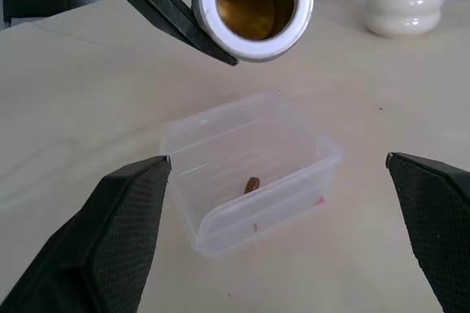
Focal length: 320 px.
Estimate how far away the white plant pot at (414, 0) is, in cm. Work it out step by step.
True size ≈ 9.7 cm
Edges: (366, 0), (444, 0)
Size in the image = 444 - 366 = 78 px
Distance from the camera = focal length · true size / size in the image = 320 · 9.7 / 78 = 39.8 cm
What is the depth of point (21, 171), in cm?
29.1
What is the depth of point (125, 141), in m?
0.31
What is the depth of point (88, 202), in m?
0.07
